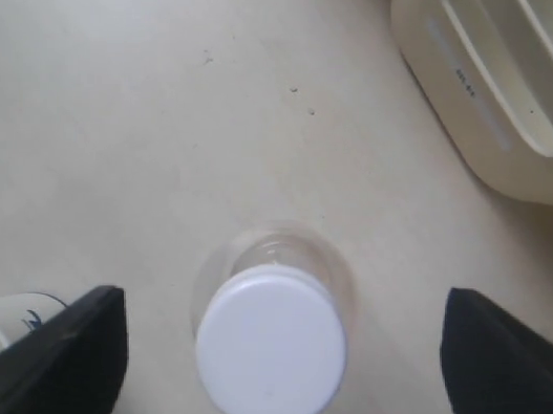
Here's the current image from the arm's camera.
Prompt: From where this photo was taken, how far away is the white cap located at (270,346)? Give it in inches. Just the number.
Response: 5.1

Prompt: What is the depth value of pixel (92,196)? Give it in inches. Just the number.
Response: 11.3

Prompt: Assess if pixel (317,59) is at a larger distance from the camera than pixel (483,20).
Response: yep

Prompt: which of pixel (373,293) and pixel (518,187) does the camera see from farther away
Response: pixel (373,293)

